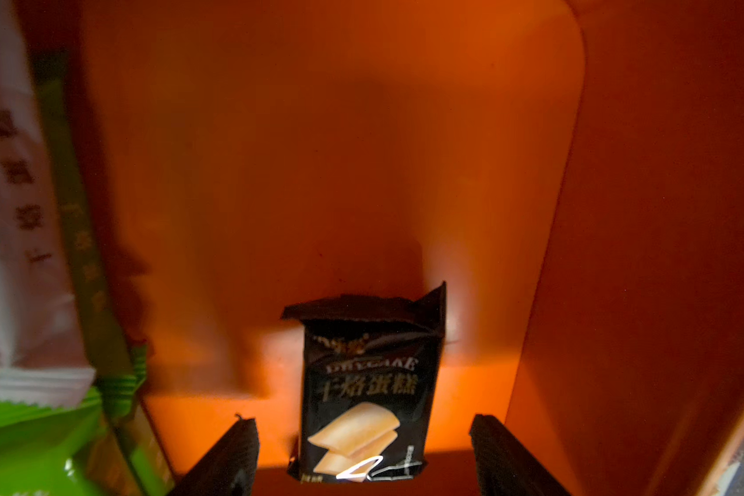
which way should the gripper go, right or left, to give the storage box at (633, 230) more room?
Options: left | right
left
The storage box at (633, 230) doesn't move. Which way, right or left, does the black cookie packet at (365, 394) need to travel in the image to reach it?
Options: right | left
right
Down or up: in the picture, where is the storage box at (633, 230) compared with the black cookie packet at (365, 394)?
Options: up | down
up
